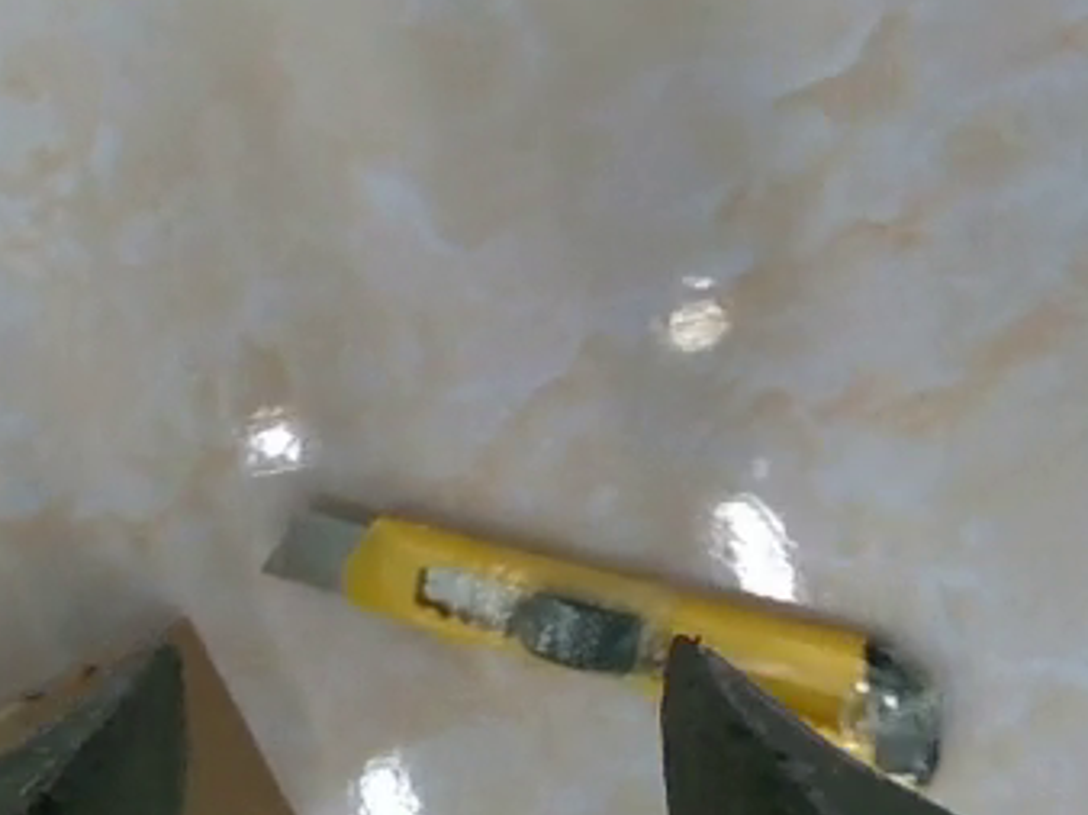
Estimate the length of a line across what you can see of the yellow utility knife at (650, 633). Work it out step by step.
Actual span ≈ 14.4 cm
Endpoints: (294, 522), (939, 724)
Apparent span = sqrt((939 - 294)^2 + (724 - 522)^2) = 676 px
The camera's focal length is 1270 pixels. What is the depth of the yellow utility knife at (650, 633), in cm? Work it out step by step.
Distance from the camera = focal length * actual span / apparent span = 1270 * 14.4 / 676 = 27.1 cm
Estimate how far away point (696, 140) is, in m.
0.24
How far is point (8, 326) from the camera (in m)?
0.31
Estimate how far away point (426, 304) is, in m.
0.27
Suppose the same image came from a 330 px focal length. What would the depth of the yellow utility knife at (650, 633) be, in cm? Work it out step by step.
Distance from the camera = focal length * actual span / apparent span = 330 * 14.4 / 676 = 7.0 cm
